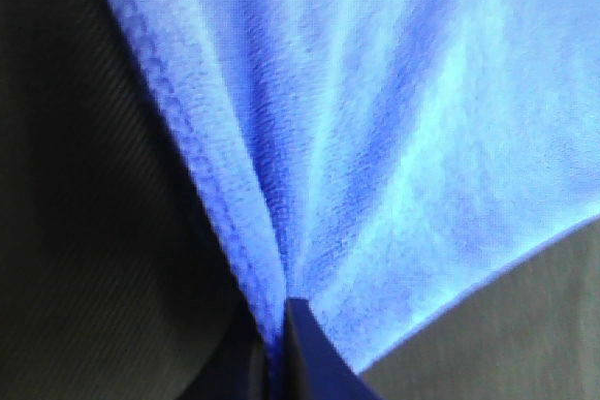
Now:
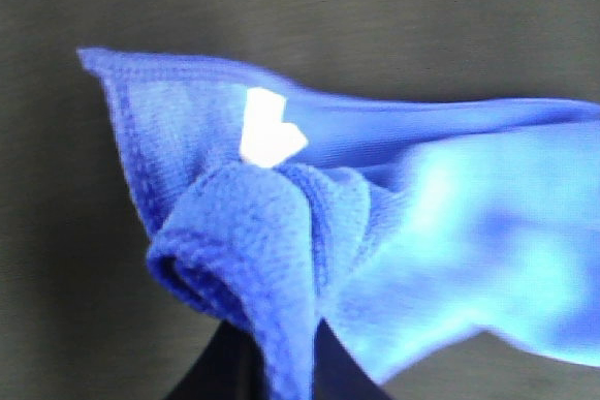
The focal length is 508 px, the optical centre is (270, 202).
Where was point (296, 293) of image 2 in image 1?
moved
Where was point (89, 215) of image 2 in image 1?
out of view
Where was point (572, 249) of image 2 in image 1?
out of view
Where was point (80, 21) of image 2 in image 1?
out of view
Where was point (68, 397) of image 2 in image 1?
out of view
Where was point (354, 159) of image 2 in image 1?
out of view
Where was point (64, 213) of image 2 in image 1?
out of view
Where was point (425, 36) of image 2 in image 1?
out of view
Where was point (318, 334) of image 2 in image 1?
on the gripper
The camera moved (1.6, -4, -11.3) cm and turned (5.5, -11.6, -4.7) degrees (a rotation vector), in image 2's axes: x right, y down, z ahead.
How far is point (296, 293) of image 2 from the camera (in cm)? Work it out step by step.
Same point in image 1: it moved, so can't triangulate
Depth by eye: about 9.9 cm
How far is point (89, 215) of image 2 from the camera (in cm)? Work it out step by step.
Same point in image 1: out of view, so can't triangulate
Depth by eye: about 23.1 cm
